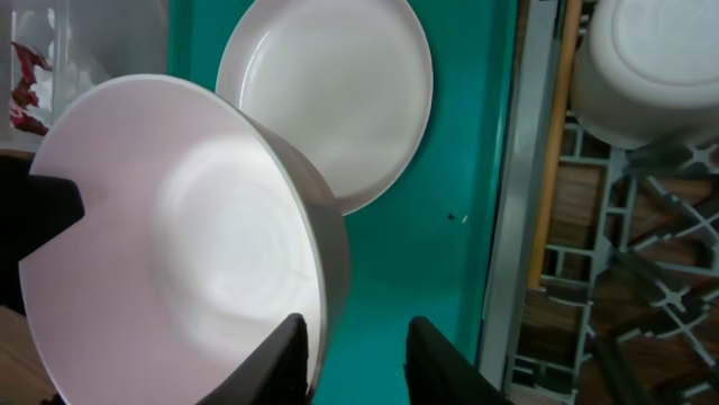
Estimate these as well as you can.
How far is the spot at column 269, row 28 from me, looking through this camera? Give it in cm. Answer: 29.9cm.
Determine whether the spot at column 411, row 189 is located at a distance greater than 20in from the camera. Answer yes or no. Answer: No.
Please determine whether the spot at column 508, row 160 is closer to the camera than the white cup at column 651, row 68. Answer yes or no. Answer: No.
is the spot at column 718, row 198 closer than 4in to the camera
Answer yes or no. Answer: No.
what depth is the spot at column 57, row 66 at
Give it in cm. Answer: 26.6cm.
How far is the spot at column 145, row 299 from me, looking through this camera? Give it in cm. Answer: 15.4cm.
